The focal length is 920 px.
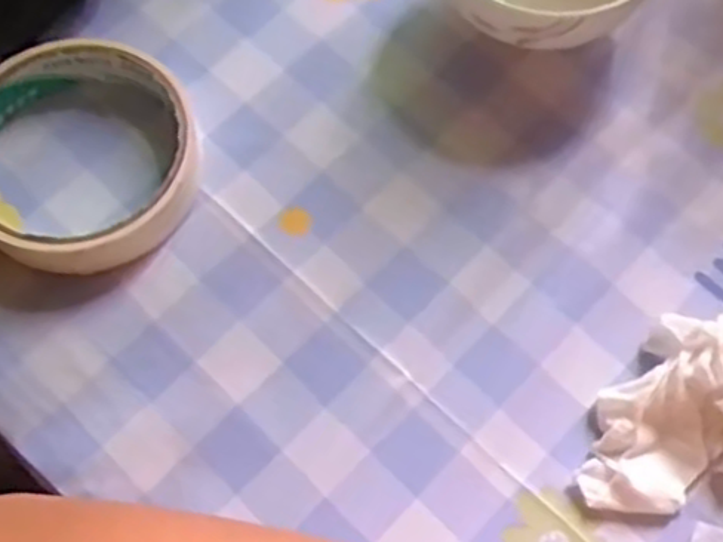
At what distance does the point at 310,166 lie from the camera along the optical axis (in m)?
0.344

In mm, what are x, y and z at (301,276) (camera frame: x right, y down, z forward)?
(-21, 2, 327)

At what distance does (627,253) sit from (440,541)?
12.2 cm

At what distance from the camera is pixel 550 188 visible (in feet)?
1.111

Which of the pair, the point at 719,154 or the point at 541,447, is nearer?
the point at 541,447

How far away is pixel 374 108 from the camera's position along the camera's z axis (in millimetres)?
350

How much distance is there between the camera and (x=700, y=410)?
0.957 feet

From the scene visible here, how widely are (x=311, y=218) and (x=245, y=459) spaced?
91mm

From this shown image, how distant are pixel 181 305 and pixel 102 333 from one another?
0.028m

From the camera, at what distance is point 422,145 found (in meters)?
0.344

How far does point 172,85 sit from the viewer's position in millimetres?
335

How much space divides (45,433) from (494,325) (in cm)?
15.8

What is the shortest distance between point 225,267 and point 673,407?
160 mm

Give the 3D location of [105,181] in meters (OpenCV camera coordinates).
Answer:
(-0.096, -0.034, 0.345)

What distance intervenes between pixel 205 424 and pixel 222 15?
16.7 cm

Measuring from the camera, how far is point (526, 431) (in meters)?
0.306

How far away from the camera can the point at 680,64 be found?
14.04 inches

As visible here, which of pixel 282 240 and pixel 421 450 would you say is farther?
pixel 282 240

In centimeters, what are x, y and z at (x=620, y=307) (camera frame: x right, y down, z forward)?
(9.1, 1.3, 32.2)

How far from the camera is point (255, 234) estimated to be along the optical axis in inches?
13.11
